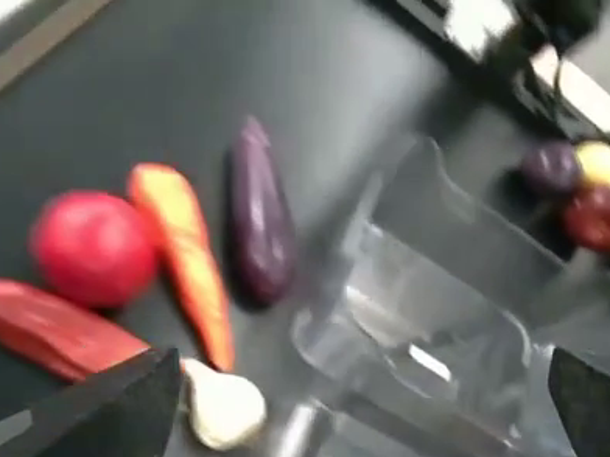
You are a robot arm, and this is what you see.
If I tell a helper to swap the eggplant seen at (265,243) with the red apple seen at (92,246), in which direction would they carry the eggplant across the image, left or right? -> left
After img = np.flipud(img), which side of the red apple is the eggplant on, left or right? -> right
